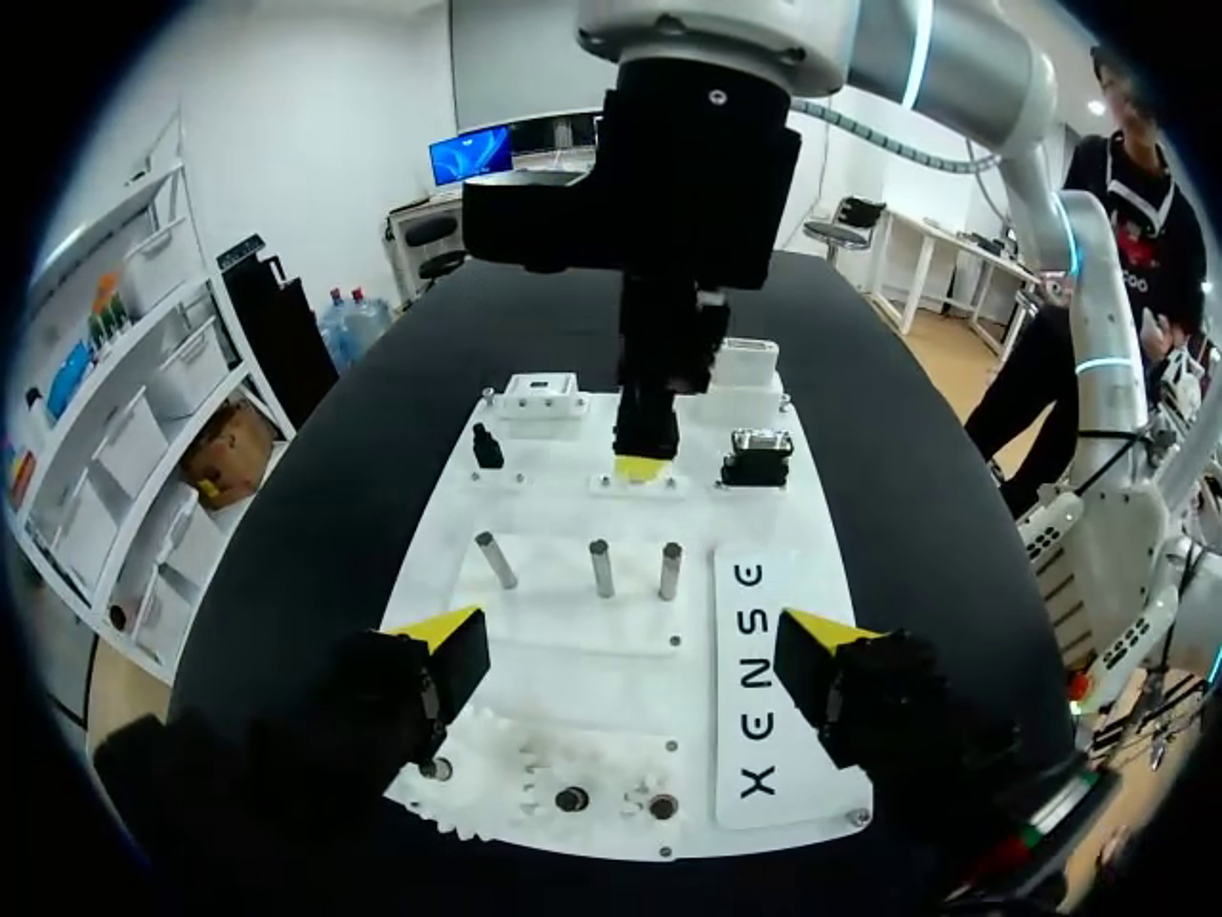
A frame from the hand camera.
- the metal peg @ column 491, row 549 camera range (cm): 17
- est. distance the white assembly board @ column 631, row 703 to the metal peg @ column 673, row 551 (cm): 7
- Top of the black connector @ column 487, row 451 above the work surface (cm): 5
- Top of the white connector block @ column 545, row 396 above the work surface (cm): 3
